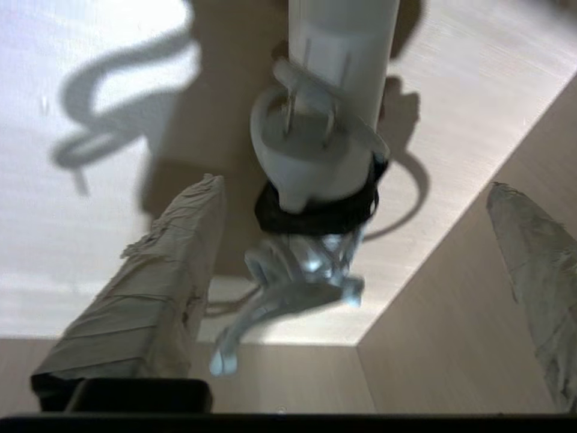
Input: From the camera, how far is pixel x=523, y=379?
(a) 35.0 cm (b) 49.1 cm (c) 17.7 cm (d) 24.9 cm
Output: (c)
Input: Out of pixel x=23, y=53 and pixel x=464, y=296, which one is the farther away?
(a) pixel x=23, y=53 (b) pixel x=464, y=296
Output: (b)
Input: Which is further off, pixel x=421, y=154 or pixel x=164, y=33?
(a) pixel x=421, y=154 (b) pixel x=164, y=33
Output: (a)
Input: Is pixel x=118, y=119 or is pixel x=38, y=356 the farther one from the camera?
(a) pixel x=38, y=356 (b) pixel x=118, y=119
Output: (a)
